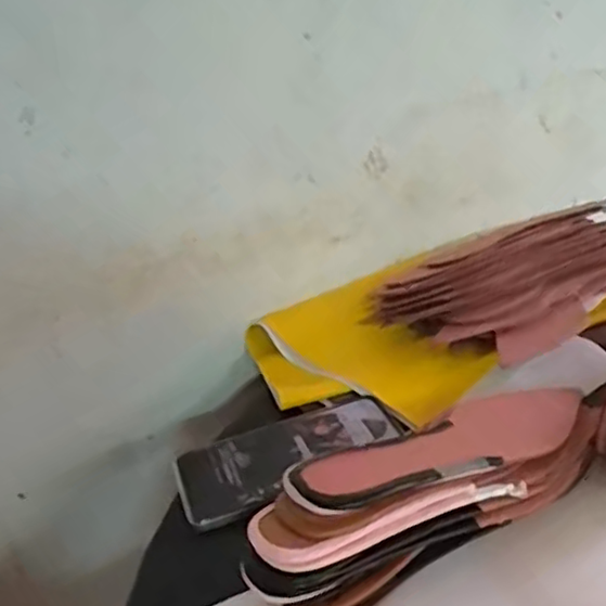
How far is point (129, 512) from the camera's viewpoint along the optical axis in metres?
0.68

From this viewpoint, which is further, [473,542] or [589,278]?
[589,278]

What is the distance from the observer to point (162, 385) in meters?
0.65

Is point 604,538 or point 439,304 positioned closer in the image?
point 604,538

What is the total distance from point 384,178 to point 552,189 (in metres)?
0.24

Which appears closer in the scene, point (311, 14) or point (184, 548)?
point (184, 548)

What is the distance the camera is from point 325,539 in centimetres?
37.2

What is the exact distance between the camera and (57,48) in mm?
486

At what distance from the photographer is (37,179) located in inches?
20.30

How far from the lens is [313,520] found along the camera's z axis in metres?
0.38

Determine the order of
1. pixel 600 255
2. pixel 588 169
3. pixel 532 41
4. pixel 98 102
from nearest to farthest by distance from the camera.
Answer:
1. pixel 98 102
2. pixel 600 255
3. pixel 532 41
4. pixel 588 169

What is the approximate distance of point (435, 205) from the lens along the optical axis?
27.76 inches

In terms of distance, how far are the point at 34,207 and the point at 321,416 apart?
0.882 feet

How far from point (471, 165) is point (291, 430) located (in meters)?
0.35

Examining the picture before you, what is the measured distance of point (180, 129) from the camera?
55.4cm

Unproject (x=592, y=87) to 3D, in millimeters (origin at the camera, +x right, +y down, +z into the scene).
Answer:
(319, -238, 763)

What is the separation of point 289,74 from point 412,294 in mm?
209

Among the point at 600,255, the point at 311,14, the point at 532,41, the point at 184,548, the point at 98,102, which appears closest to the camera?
the point at 184,548

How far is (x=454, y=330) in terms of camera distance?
586mm

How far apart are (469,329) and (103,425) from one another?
33.5cm

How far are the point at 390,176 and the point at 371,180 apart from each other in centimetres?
2.3

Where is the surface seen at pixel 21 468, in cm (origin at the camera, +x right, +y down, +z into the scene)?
(-24.3, 14.3, 61.0)

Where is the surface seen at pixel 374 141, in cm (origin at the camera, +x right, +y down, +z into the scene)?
(6.6, -14.8, 63.9)
